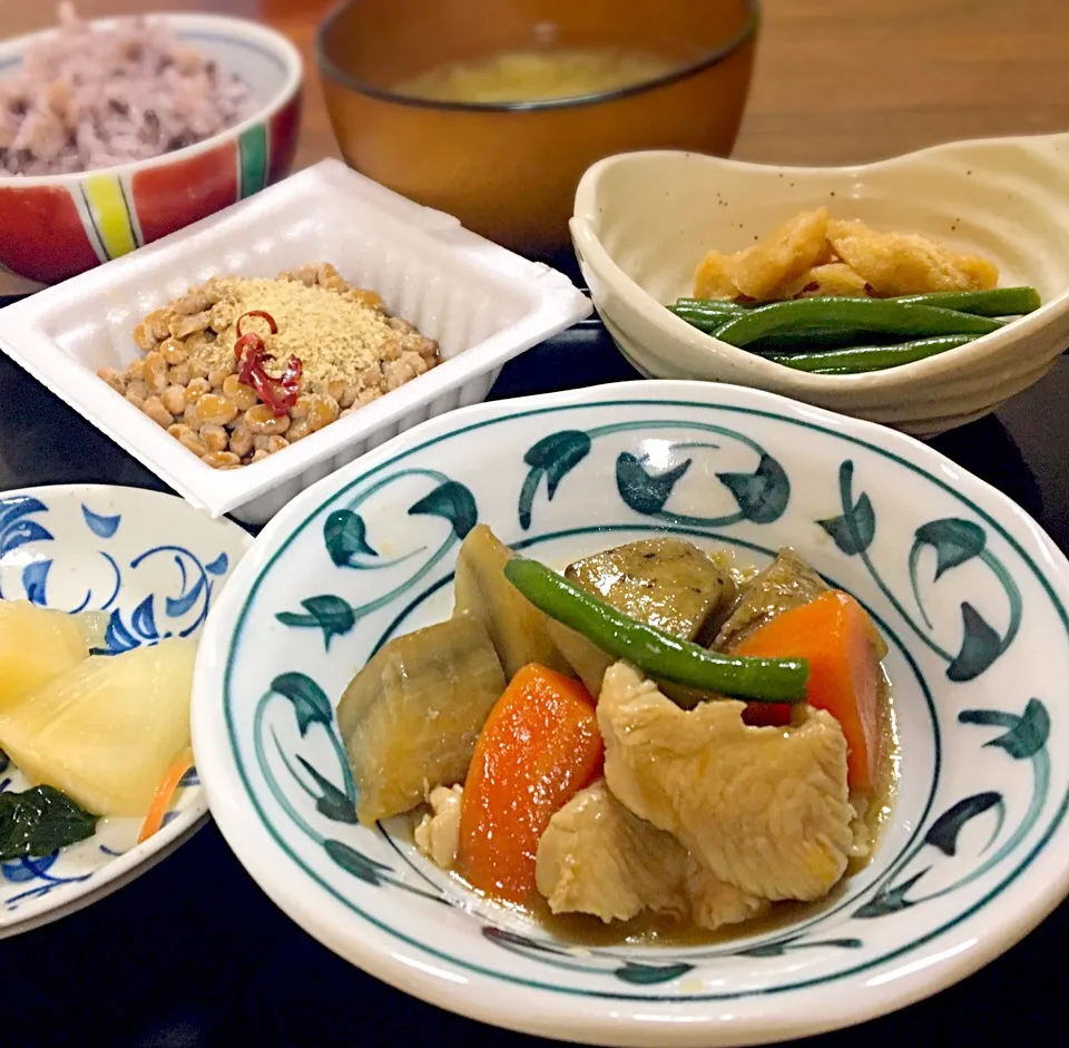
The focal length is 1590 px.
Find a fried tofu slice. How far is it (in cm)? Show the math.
Location: (908, 261)
Endpoints: (830, 241), (997, 283)
Size in pixels = sqrt((997 - 830)^2 + (283 - 241)^2) = 172 px
Real size ≈ 3.8 cm
Distance from the camera = focal length * real size / size in pixels = 1590 * 3.8 / 172 = 35.1 cm
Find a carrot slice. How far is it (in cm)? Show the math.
Location: (525, 779)
Endpoints: (484, 892), (562, 676)
Size in pixels = sqrt((562 - 484)^2 + (892 - 676)^2) = 230 px
Real size ≈ 3.8 cm
Distance from the camera = focal length * real size / size in pixels = 1590 * 3.8 / 230 = 26.3 cm
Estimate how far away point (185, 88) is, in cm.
43.9
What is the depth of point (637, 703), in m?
0.25
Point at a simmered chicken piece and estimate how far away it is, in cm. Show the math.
Location: (732, 785)
Endpoints: (598, 707), (847, 854)
Size in pixels = sqrt((847 - 598)^2 + (854 - 707)^2) = 289 px
Real size ≈ 4.5 cm
Distance from the camera = focal length * real size / size in pixels = 1590 * 4.5 / 289 = 24.8 cm
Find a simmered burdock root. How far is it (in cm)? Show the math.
Location: (418, 715)
Endpoints: (358, 815), (476, 619)
Size in pixels = sqrt((476 - 358)^2 + (815 - 619)^2) = 229 px
Real size ≈ 3.9 cm
Distance from the camera = focal length * real size / size in pixels = 1590 * 3.9 / 229 = 27.1 cm
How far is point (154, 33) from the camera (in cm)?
46.0
